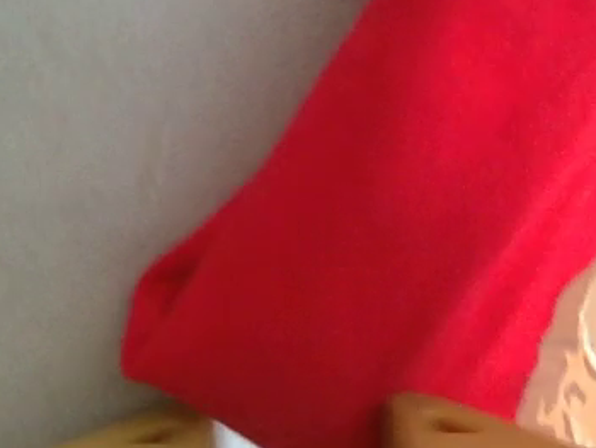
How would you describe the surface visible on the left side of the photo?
A plain grey surface
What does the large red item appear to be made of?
It appears to be made of soft fabric.
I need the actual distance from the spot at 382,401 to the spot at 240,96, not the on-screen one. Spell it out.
two inches
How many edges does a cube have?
Twelve edges
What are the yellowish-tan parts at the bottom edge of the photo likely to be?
They are likely the fingers of the gripper.
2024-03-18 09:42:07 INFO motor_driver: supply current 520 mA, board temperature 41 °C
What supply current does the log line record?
520 mA
